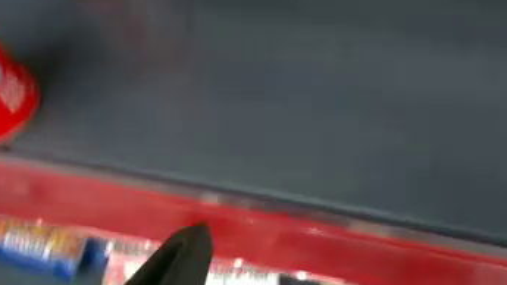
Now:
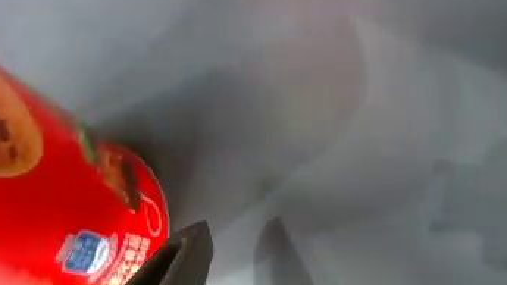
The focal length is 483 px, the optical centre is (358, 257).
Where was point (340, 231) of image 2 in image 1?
[123, 75]
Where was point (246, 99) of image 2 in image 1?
[71, 32]
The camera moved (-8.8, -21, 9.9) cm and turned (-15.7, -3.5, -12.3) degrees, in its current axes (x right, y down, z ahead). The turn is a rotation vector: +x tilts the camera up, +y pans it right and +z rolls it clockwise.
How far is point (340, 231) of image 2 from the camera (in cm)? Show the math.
Same point in image 1: (123, 75)
Lens distortion: small
With the camera's turn undone = (123, 75) rotated by (15.7, 3.5, 12.3) degrees = (187, -143)
Parallax in y = -143 − 231 = -374 px
Pixels from centre = -143 − 257 = -400 px
Depth = (focal length × move down − pixels from centre × move ahead) ÷ parallax = (483 × (-21) − (-400) × 9.9) ÷ (-374) = (-10143 − (-3960)) ÷ (-374) = -6183 ÷ (-374) = 16.5 cm
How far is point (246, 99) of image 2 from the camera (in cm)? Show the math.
Same point in image 1: (71, 32)
Lens distortion: small
With the camera's turn undone = (71, 32) rotated by (15.7, 3.5, 12.3) degrees = (133, -214)
Parallax in y = -214 − 99 = -313 px
Pixels from centre = -214 − 257 = -471 px
Depth = (focal length × move down − pixels from centre × move ahead) ÷ parallax = (483 × (-21) − (-471) × 9.9) ÷ (-313) = (-10143 − (-4662.9)) ÷ (-313) = -5480.1 ÷ (-313) = 17.5 cm
